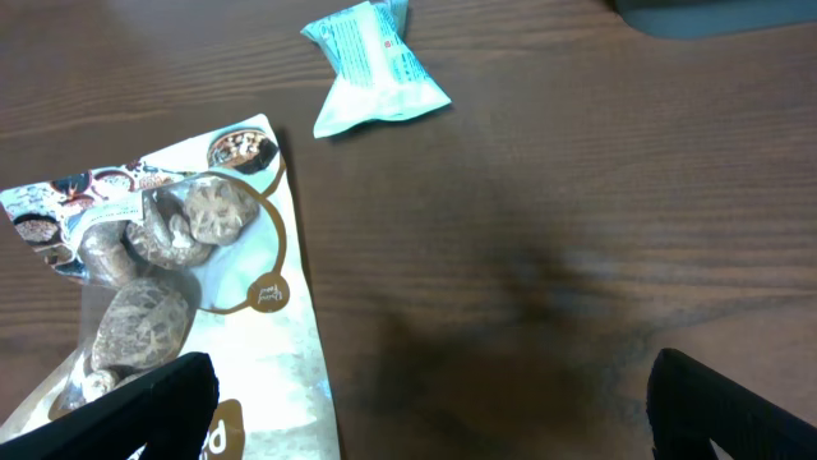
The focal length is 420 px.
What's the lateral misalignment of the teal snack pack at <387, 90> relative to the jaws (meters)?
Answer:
Estimate: 0.015 meters left.
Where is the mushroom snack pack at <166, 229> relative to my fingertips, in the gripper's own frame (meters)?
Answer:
Move the gripper 0.135 meters left, 0.028 meters down and 0.134 meters forward.
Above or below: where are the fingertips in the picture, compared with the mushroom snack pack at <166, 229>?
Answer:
In the picture, the fingertips are below the mushroom snack pack at <166, 229>.
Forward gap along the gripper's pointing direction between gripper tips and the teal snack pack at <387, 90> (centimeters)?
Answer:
I'd say 19.9 centimeters.
